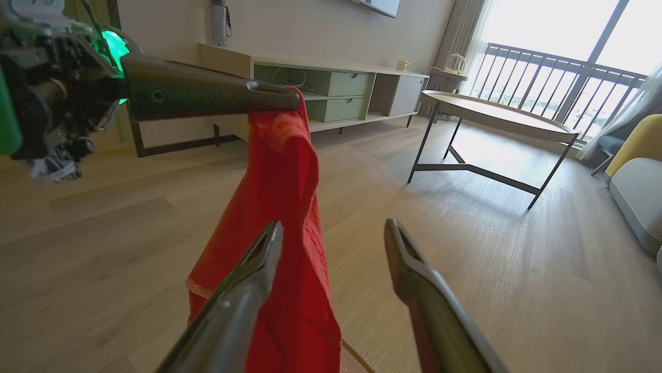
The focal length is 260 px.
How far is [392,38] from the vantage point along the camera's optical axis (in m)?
2.472

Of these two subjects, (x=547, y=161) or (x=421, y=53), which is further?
(x=421, y=53)

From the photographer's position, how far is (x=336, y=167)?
4.970 ft

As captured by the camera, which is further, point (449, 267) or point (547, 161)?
point (547, 161)

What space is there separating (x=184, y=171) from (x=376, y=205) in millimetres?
916

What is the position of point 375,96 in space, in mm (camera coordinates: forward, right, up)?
(2160, 384, 757)

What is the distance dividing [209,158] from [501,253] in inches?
56.79

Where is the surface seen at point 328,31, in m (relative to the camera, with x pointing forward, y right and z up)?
(1.866, -0.005, 1.126)

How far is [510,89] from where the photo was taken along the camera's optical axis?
323.0 cm

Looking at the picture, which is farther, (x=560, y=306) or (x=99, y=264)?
(x=560, y=306)

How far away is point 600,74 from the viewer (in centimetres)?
269.7

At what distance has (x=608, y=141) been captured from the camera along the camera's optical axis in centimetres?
250.9

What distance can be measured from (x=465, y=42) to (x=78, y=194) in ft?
12.612

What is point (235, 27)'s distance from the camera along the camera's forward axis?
138.3 cm

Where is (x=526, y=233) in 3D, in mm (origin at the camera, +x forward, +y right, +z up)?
(1221, 945, -224)

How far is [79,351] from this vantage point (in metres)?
0.501

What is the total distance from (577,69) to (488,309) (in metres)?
3.523

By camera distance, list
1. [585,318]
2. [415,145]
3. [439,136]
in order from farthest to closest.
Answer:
[439,136], [415,145], [585,318]

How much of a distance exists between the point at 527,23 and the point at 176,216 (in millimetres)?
4074

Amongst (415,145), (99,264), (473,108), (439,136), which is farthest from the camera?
(439,136)

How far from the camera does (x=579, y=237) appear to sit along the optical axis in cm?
128.2

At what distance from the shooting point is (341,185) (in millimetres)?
1323

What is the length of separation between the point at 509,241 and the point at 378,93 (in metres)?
1.475
